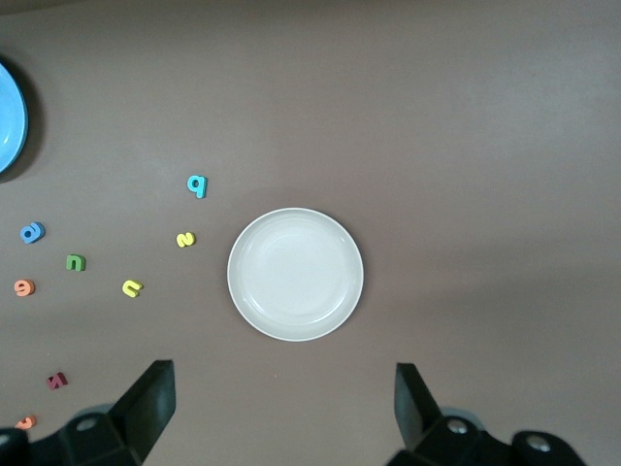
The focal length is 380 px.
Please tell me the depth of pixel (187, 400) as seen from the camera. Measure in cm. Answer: Close to 60.5 cm.
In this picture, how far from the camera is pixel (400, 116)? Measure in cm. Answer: Depth: 54.1 cm.
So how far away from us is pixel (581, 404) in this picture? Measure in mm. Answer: Maybe 580 mm.
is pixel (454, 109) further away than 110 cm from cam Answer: No.
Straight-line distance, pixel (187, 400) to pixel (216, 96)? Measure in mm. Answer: About 478 mm apart.
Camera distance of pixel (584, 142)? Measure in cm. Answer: About 53.6 cm.
